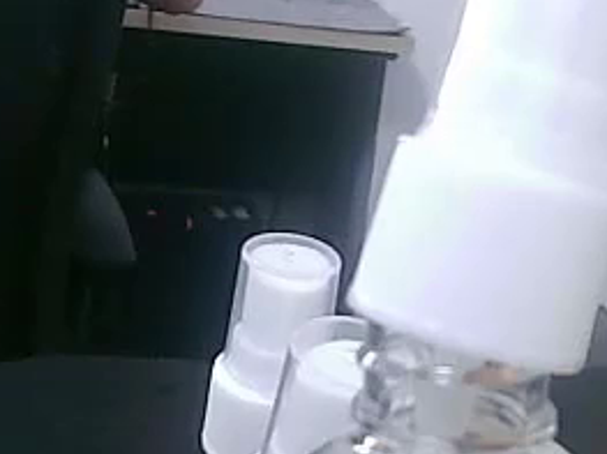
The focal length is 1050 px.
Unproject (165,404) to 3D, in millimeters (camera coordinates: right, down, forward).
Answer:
(-56, 72, 426)

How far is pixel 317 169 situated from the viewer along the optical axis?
1.725 meters

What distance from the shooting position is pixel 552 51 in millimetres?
98

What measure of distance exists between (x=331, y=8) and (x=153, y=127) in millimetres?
344

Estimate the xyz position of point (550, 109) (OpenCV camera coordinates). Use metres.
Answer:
(0.023, -0.011, 0.098)

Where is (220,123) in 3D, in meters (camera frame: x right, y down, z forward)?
(-0.129, -0.162, 1.698)

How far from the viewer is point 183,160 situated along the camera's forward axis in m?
1.717

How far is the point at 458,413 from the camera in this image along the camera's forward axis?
102 millimetres

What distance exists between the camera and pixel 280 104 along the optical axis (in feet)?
5.536

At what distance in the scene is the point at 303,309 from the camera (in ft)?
0.578

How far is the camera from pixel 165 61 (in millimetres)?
1664

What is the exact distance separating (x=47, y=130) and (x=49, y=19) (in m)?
0.067

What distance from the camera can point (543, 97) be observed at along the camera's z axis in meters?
0.098

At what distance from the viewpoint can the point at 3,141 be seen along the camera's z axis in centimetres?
65.3
